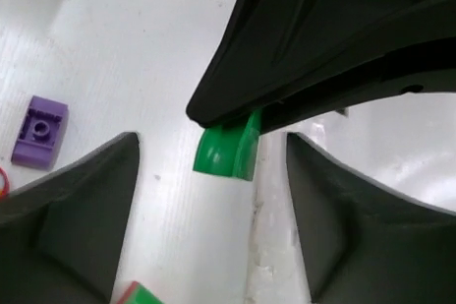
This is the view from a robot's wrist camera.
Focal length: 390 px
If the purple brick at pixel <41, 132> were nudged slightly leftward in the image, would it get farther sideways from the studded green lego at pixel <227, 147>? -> Yes
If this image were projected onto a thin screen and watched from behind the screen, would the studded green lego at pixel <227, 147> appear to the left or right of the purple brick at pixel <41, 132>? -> Left
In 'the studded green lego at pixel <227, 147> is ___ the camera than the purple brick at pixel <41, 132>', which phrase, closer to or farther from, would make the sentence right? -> Closer to
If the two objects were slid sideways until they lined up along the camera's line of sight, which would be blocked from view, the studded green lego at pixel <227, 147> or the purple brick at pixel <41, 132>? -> The purple brick
